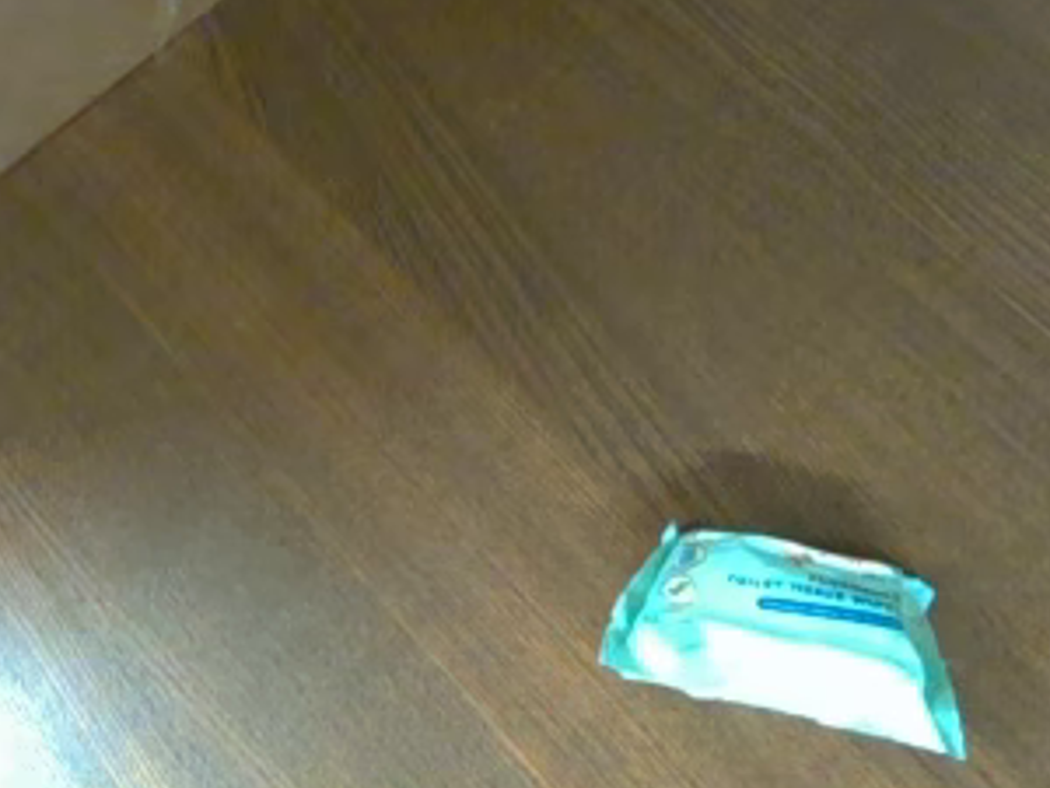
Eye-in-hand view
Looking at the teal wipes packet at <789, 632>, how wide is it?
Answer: 60 mm
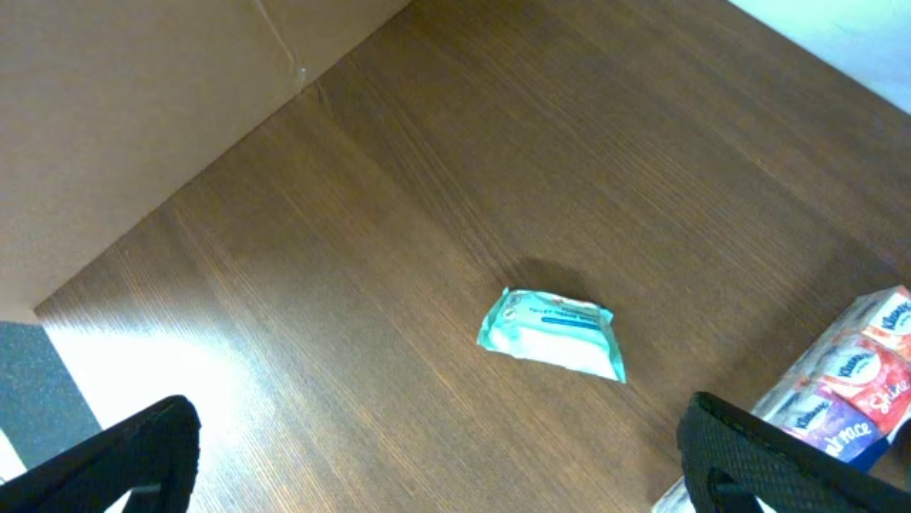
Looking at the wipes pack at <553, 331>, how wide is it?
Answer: 60 mm
